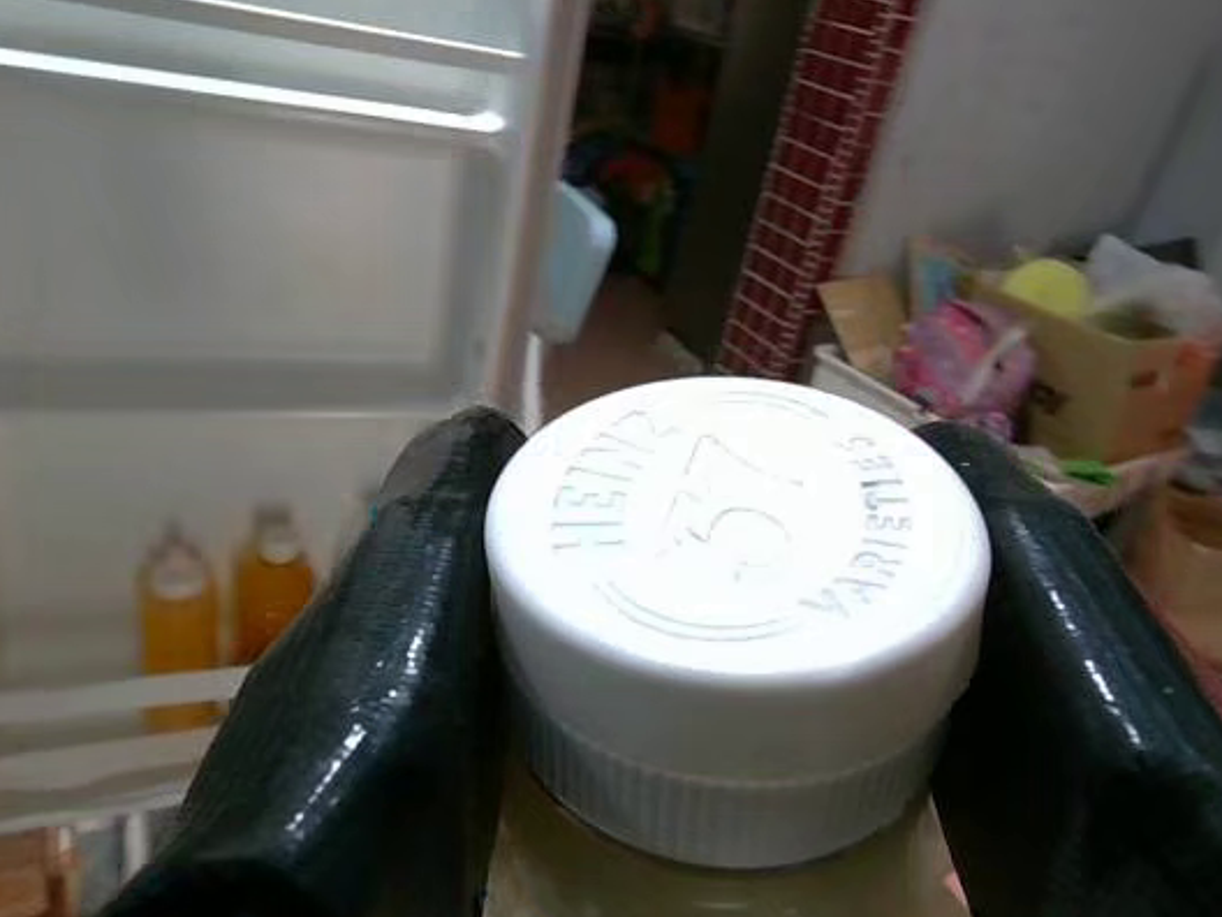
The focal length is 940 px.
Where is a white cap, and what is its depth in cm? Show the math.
Pixel: (741, 568)
Endpoints: (508, 659), (985, 579)
Apparent size = √((985 - 508)² + (659 - 579)²) = 484 px
Physical size ≈ 3.3 cm
Distance from the camera = focal length · physical size / apparent size = 940 · 3.3 / 484 = 6.4 cm
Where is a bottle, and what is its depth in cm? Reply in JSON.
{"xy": [177, 582], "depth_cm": 68.9}
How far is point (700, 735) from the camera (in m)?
0.060
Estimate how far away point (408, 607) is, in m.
0.062
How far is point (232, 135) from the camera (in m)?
0.565
